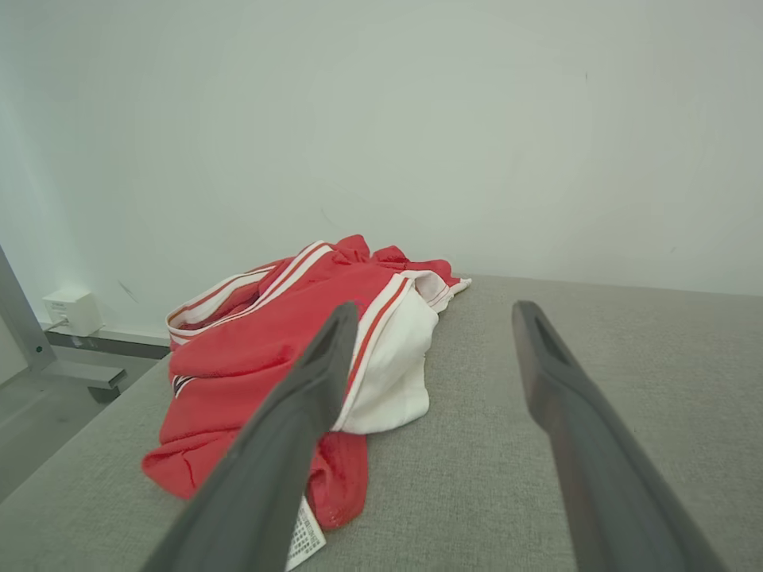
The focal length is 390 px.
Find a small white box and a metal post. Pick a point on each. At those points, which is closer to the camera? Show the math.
Small white box: at (72, 312), depth: about 78.1 cm
Metal post: at (1, 293), depth: about 65.0 cm
Depths: 65.0 < 78.1
Closer to the camera: metal post
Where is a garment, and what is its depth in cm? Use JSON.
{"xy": [265, 358], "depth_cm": 23.2}
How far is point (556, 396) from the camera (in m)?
0.075
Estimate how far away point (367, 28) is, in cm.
54.7
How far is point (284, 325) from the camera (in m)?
0.259
